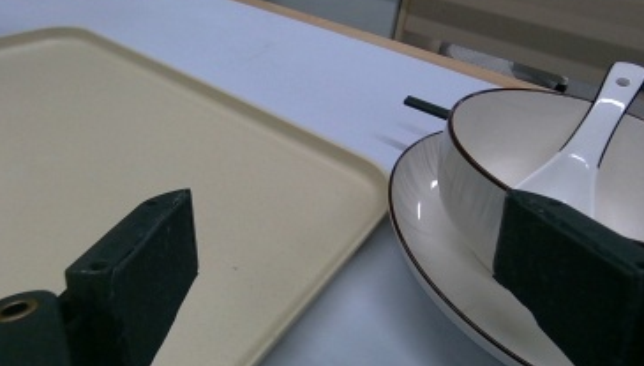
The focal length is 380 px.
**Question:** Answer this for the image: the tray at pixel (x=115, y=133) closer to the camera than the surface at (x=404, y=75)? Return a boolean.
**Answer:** True

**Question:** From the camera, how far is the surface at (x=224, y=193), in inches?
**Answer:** Approx. 8.6 inches

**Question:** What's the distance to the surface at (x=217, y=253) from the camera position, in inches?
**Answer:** Approx. 7.3 inches

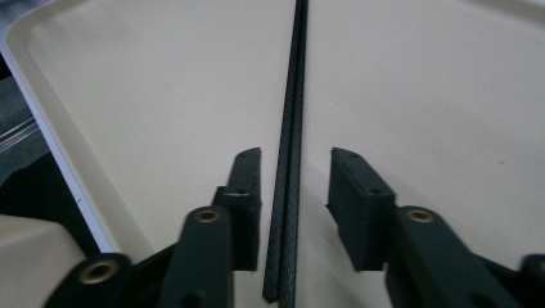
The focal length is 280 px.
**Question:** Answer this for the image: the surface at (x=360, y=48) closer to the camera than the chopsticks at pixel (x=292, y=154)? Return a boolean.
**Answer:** False

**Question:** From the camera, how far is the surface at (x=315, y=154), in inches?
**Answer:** Approx. 5.7 inches

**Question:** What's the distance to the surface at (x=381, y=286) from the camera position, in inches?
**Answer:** Approx. 4.2 inches

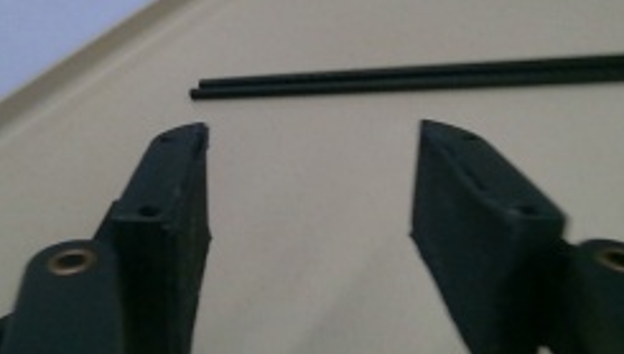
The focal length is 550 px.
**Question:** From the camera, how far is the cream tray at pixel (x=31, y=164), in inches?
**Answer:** Approx. 8.0 inches

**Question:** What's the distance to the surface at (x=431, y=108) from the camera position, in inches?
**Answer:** Approx. 8.6 inches

